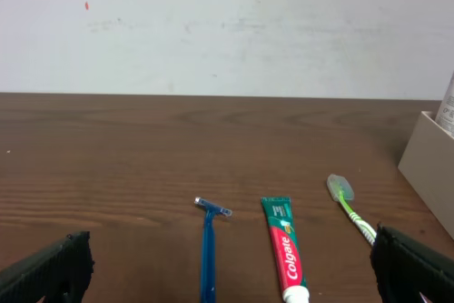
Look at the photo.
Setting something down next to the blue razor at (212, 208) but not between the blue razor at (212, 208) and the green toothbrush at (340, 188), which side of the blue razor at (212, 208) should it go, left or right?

left

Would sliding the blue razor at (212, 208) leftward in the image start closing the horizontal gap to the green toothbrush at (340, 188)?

no

